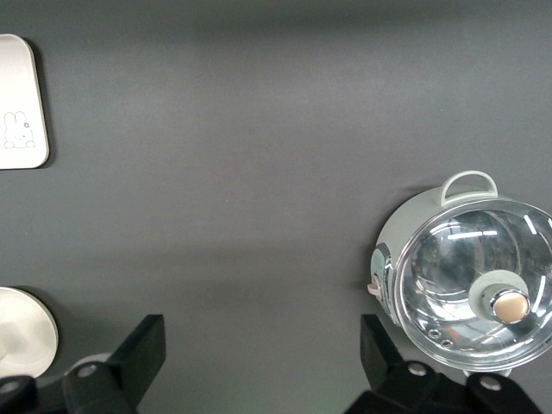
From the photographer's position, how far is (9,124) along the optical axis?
588 millimetres

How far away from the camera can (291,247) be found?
1.931ft

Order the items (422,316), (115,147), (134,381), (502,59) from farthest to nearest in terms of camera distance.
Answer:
(115,147) > (502,59) > (422,316) > (134,381)

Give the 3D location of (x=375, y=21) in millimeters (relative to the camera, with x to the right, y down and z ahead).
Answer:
(150, -289, 511)

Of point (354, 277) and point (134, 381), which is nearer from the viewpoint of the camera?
point (134, 381)

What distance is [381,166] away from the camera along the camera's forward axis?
0.55m

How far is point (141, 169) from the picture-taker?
0.58 m

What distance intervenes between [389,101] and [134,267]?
21.10 inches

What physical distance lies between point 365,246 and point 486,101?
298mm

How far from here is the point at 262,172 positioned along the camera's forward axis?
0.57 m

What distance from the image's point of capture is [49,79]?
22.45 inches

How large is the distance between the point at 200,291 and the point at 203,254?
73 millimetres

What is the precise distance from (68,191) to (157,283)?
0.23 meters

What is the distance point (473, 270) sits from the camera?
0.53m

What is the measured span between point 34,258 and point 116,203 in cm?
20.9

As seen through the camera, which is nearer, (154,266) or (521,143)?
(521,143)

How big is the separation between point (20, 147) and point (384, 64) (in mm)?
645

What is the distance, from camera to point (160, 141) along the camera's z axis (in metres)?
0.57

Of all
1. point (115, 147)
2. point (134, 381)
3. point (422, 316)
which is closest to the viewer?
point (134, 381)

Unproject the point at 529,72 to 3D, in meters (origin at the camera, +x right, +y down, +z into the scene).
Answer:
(0.384, -0.209, 0.506)

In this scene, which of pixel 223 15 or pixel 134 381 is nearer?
pixel 134 381

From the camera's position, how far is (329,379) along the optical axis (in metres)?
0.63

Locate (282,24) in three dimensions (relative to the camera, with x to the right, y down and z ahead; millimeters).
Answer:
(7, -290, 523)
